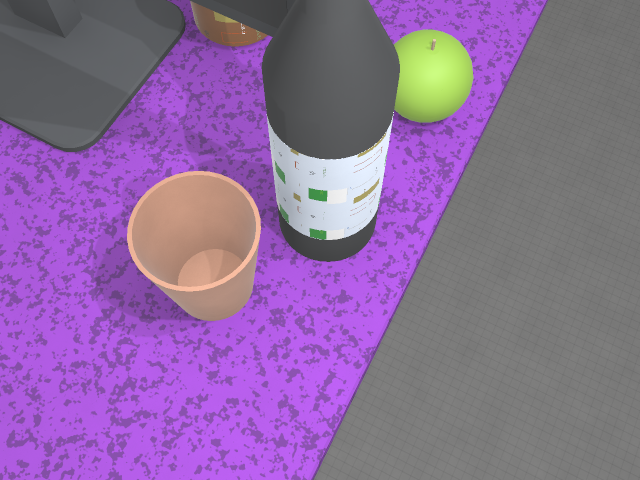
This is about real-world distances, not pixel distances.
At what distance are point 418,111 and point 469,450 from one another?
3.247 feet

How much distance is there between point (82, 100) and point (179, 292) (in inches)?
9.51

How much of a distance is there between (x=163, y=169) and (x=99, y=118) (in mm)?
69

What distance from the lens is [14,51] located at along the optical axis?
0.623 m

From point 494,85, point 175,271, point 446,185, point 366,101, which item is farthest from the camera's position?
point 494,85

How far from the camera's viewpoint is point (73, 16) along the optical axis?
62.6cm

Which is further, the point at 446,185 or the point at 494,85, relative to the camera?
the point at 494,85

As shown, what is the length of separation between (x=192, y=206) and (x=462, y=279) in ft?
3.647

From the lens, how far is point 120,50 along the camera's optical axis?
24.56 inches

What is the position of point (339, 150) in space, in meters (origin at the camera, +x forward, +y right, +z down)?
(0.408, 0.011, -0.050)

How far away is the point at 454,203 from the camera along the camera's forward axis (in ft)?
5.297

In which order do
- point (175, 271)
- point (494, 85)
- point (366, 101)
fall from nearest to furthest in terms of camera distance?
point (366, 101) → point (175, 271) → point (494, 85)

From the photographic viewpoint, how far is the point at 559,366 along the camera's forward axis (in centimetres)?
146.1

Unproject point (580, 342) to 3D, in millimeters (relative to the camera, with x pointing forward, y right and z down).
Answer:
(1481, 531, 209)

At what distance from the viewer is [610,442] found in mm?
1398

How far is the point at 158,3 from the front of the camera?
646mm

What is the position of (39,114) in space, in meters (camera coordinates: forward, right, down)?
(0.596, -0.230, -0.103)

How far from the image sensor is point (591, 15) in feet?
6.030

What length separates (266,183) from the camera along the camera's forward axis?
0.581 meters

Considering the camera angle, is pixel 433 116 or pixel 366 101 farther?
pixel 433 116

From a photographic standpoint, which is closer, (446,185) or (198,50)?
(446,185)

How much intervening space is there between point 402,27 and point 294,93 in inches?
12.00

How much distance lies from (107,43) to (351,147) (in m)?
0.320
